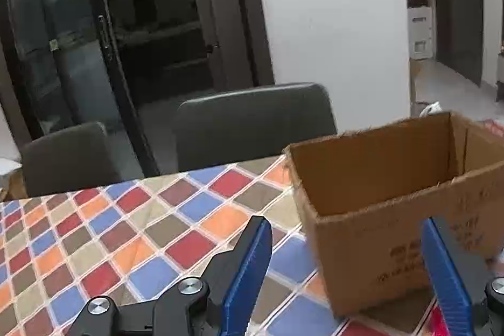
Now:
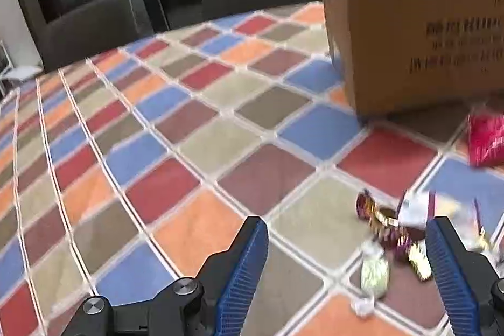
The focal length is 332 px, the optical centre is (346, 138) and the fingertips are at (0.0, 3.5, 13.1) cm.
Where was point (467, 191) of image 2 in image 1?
out of view
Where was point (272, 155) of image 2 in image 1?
out of view
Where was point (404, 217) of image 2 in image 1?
out of view
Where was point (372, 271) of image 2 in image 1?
out of view
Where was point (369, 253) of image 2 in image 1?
out of view
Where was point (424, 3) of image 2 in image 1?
[389, 235]
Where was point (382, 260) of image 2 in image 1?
out of view
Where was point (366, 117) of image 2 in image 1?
[342, 315]
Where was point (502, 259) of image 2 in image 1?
out of view
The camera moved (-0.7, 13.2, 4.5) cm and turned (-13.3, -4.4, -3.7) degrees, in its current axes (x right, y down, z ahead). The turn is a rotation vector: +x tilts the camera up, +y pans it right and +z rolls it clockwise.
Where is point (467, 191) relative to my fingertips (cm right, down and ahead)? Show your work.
Match in image 1: out of view, so can't triangulate
Estimated depth ≈ 25.0 cm
Right of the camera ≈ 9.6 cm
Down from the camera ≈ 4.2 cm
From the fingertips = (right, down, depth) - fingertips = (9.6, 4.2, 25.0) - (0.0, 3.5, 13.1) = (9.6, 0.7, 11.9) cm
If I closed now, would that point be between the fingertips? no
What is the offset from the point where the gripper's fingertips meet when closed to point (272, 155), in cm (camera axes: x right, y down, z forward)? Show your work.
Match in image 1: out of view, so can't triangulate
Estimated depth ≈ 29.9 cm
Right of the camera ≈ -6.8 cm
Down from the camera ≈ 1.6 cm
From the fingertips = (right, down, depth) - fingertips = (-6.8, 1.6, 29.9) - (0.0, 3.5, 13.1) = (-6.8, -1.9, 16.8) cm
If I closed now, would that point be between the fingertips? no
